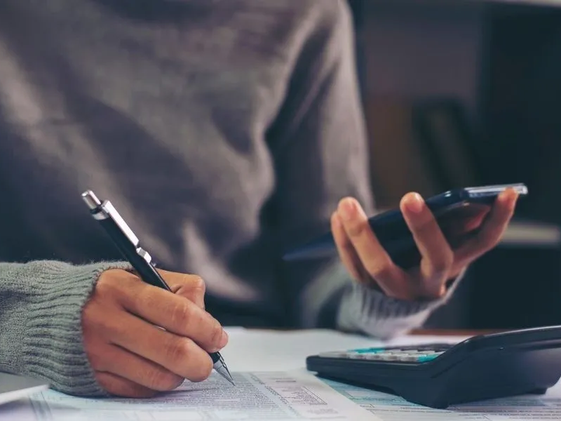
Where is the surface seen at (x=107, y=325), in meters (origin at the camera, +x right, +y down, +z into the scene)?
(-0.10, 0.07, 0.48)

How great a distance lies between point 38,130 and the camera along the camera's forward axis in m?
0.88

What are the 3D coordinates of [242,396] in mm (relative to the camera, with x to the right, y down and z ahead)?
(-22, 112, 502)

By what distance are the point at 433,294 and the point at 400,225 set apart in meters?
0.10

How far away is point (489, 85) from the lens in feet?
5.81

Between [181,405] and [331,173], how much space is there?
0.56 metres

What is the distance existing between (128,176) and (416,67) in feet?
3.29

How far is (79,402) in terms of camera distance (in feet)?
1.58

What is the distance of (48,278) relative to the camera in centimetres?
52

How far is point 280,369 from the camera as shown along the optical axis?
0.59m

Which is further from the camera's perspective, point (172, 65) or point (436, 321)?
point (436, 321)

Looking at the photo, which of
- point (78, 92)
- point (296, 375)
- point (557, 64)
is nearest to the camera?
point (296, 375)

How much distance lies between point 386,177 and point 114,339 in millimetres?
1201

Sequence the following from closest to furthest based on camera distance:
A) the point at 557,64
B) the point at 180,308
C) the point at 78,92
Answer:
the point at 180,308
the point at 78,92
the point at 557,64

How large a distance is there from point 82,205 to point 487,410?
0.52 m

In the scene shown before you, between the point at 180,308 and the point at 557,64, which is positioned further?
the point at 557,64

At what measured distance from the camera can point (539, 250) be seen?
62.3 inches

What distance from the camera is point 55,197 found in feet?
2.87

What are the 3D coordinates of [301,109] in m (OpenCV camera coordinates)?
(0.03, -0.12, 1.02)

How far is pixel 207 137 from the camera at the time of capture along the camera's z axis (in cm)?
95

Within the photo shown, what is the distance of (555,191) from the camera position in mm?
1608

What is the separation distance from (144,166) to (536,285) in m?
0.98
